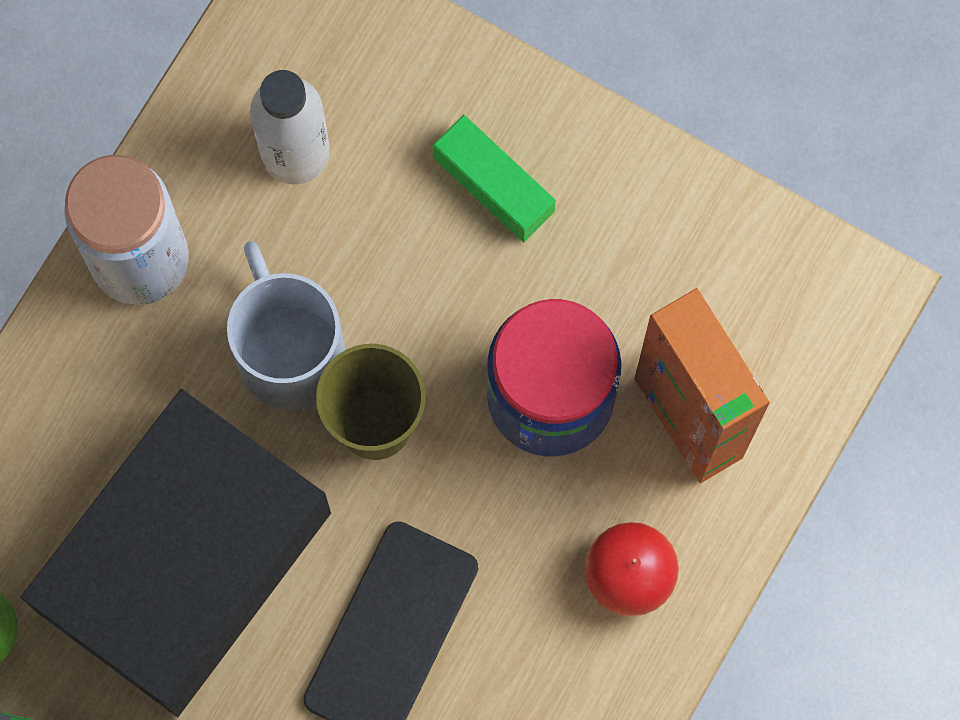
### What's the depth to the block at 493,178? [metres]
2.05 m

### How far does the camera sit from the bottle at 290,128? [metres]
1.97 m

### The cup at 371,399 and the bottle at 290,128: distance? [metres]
0.20 m

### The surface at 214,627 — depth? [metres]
1.93 m

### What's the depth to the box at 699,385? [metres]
1.85 m

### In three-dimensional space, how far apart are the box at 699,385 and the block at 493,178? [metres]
0.27 m

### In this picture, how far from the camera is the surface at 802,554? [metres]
2.94 m

